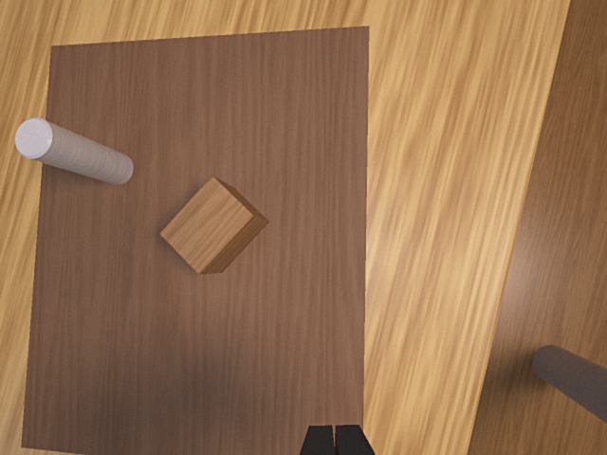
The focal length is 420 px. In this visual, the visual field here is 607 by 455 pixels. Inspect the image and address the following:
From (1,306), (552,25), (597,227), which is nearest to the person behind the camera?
(552,25)

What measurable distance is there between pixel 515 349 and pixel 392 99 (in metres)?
0.97

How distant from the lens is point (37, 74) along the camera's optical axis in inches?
13.06

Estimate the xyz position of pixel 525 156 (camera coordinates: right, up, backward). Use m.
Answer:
(0.141, 0.045, -0.268)

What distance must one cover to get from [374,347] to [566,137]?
3.440ft

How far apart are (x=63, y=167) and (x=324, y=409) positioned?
22.2 cm

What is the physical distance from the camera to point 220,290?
293mm

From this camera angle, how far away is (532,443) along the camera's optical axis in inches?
40.25

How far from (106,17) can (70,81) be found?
0.185ft

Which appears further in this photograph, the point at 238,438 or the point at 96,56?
the point at 96,56

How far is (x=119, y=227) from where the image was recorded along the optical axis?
1.014ft

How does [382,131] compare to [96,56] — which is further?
[96,56]

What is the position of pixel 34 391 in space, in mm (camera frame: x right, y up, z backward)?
(-197, -121, -310)

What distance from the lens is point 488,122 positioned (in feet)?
0.90

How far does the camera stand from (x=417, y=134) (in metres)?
0.28

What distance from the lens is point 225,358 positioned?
28.9 centimetres

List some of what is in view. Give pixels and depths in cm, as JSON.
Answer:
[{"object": "cylinder", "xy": [71, 152], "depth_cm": 24.7}, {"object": "block", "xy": [213, 227], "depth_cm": 25.5}]

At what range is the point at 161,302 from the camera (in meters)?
0.30
